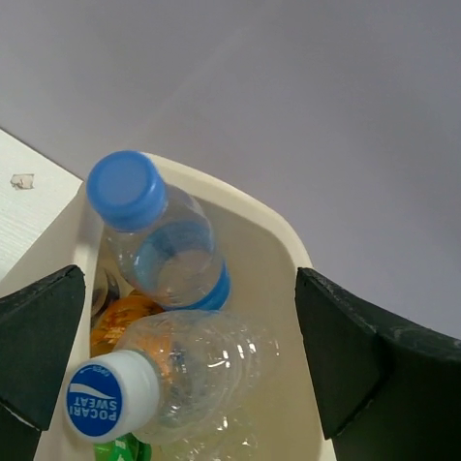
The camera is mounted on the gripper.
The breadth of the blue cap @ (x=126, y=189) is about 30 millimeters.
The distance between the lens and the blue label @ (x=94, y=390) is 135 millimeters.
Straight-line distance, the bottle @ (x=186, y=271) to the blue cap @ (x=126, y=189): 84 millimeters.
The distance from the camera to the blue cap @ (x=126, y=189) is 159 millimeters.
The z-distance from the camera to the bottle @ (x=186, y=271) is 229 millimeters.
